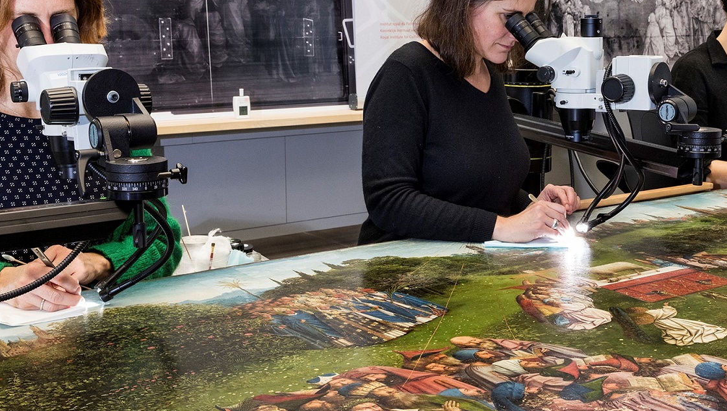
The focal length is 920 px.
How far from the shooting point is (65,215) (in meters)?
1.47

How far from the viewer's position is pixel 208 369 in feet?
4.29

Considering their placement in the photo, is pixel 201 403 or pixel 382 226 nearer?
pixel 201 403

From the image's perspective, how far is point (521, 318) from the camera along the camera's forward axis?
1.47 metres

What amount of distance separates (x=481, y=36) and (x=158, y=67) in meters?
2.46

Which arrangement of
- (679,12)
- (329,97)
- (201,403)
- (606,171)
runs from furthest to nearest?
(679,12)
(329,97)
(606,171)
(201,403)

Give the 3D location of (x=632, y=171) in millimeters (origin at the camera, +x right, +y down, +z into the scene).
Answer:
(953, -121, 3188)

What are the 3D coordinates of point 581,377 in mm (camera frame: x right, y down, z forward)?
(294, 233, 1216)

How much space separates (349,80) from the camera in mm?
4809

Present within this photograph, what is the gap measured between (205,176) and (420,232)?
108 inches

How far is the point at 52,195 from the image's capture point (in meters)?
2.03

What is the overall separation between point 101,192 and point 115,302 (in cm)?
21

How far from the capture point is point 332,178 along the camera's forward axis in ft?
16.6

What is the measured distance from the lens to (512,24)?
6.54 feet

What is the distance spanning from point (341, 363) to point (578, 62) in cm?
90

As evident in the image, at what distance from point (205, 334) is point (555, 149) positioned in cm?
459

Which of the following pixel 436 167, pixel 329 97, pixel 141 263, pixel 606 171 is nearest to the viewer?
pixel 141 263

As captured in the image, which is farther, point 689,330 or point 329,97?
point 329,97

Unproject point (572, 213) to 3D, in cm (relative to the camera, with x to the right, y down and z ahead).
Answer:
(52, 2, 224)

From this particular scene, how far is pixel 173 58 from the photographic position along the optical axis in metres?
4.44

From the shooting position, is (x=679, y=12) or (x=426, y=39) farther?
(x=679, y=12)

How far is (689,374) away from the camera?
3.95 feet

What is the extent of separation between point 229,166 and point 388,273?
3055 mm
